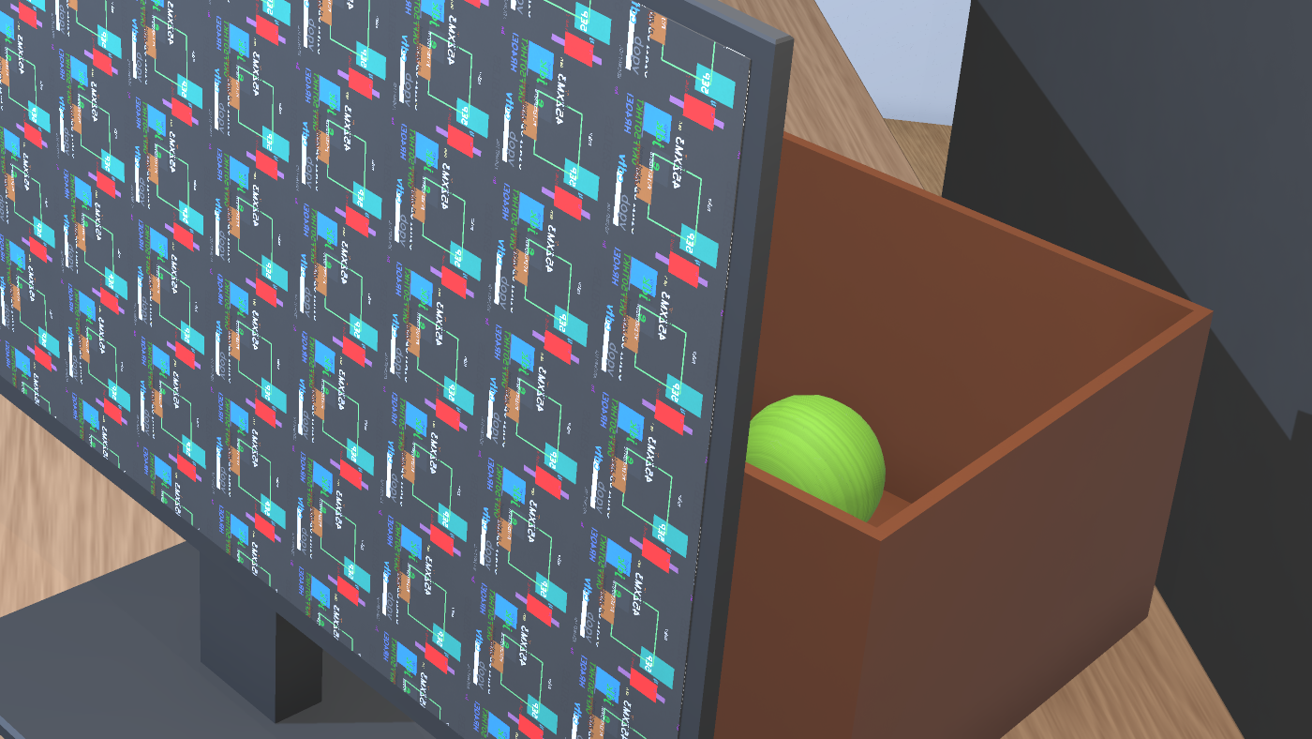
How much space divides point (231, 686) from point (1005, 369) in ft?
1.30

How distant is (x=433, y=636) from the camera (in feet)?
3.31

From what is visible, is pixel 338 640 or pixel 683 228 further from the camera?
pixel 338 640

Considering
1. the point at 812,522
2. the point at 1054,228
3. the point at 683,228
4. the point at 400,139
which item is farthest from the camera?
the point at 1054,228

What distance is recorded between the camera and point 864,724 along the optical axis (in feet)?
3.50

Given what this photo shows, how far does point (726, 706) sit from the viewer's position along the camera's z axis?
3.623ft

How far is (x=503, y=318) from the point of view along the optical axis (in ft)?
3.00

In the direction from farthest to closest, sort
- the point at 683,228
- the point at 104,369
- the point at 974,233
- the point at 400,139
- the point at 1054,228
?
the point at 1054,228 → the point at 974,233 → the point at 104,369 → the point at 400,139 → the point at 683,228

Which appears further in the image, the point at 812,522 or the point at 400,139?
the point at 812,522

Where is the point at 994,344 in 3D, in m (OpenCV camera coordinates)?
(0.162, -0.012, 1.273)

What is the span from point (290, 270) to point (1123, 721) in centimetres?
45.1

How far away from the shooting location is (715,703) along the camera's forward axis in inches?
35.62

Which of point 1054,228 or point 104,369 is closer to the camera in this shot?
point 104,369

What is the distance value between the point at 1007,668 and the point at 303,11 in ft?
1.44

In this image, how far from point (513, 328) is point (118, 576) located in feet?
1.27

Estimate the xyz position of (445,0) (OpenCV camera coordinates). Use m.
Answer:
(-0.070, -0.123, 0.883)

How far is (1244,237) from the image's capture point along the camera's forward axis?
5.817 ft

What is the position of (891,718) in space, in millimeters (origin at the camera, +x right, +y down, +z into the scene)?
(96, 143, 1087)

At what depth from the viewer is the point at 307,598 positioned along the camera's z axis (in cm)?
107.0

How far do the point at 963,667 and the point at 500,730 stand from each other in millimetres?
230

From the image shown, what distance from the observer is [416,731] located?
1.15 m

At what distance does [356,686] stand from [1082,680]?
13.22 inches

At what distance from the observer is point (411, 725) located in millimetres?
1150
